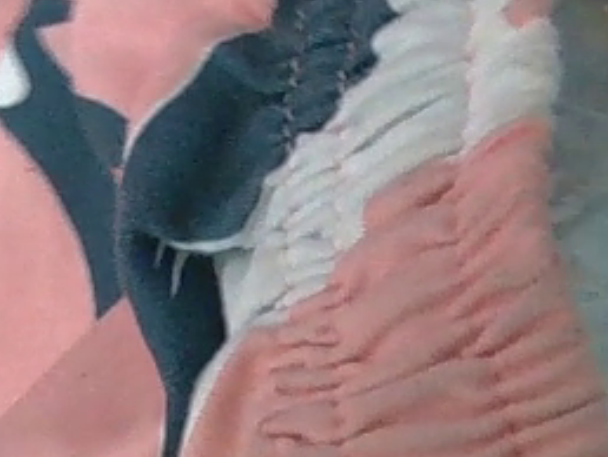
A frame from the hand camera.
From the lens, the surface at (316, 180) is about 9.6 centimetres away.
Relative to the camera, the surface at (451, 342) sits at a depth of 8.3 centimetres.
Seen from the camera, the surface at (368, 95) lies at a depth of 9.8 centimetres.
